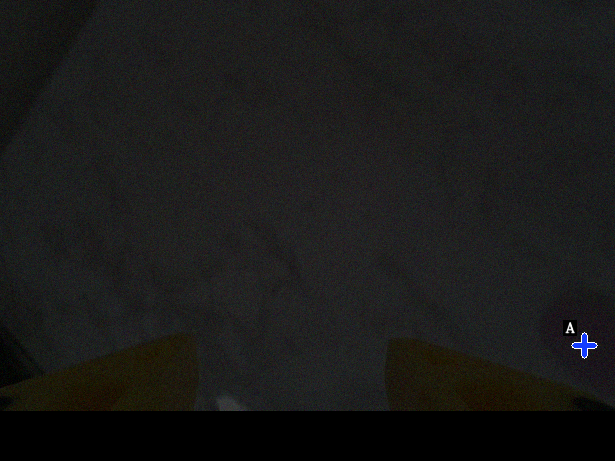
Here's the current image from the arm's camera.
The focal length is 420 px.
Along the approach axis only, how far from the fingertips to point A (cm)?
12.9cm
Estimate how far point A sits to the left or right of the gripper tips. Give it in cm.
18.7cm to the right
